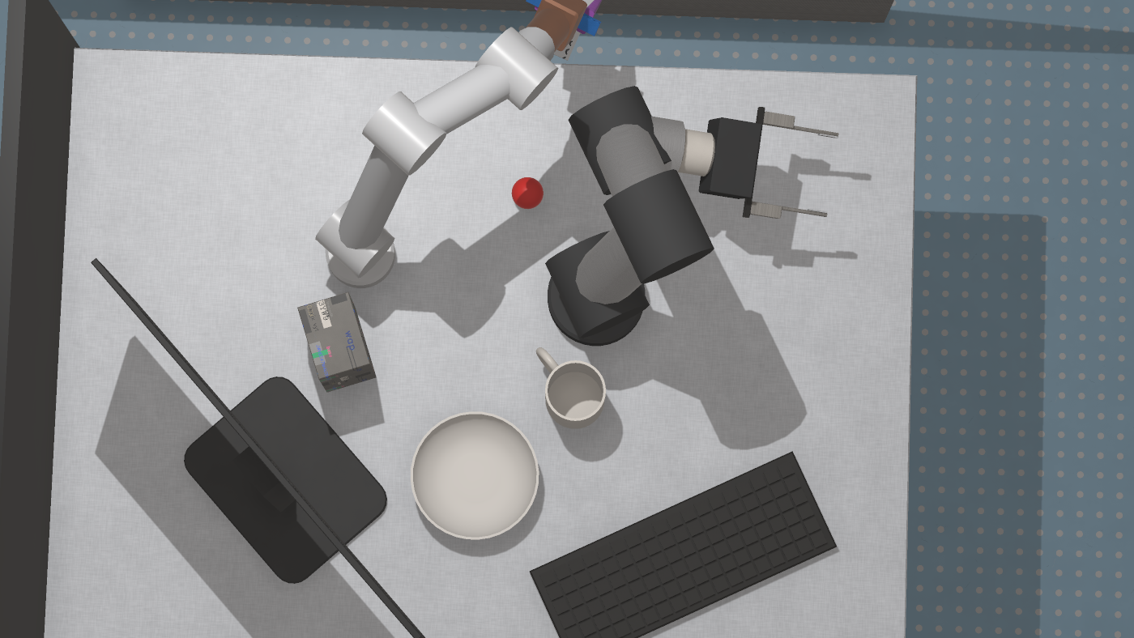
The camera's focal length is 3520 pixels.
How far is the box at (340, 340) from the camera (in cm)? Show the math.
Real size ≈ 6.5 cm
Edges: (310, 350), (362, 334)
Size in pixels = √((362 − 310)² + (350 − 334)²) = 54 px
Distance from the camera = focal length × real size / size in pixels = 3520 × 6.5 / 54 = 423.7 cm
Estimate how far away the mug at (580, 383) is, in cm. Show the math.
Real size ≈ 7.2 cm
Edges: (545, 390), (603, 379)
Size in pixels = √((603 − 545)² + (390 − 379)²) = 59 px
Distance from the camera = focal length × real size / size in pixels = 3520 × 7.2 / 59 = 429.6 cm
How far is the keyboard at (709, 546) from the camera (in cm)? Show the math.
Real size ≈ 35.8 cm
Edges: (551, 619), (814, 499)
Size in pixels = √((814 − 551)² + (619 − 499)²) = 289 px
Distance from the camera = focal length × real size / size in pixels = 3520 × 35.8 / 289 = 436.0 cm
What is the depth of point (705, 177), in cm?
424.4
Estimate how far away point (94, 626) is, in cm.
433.7
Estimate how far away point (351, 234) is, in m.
4.199
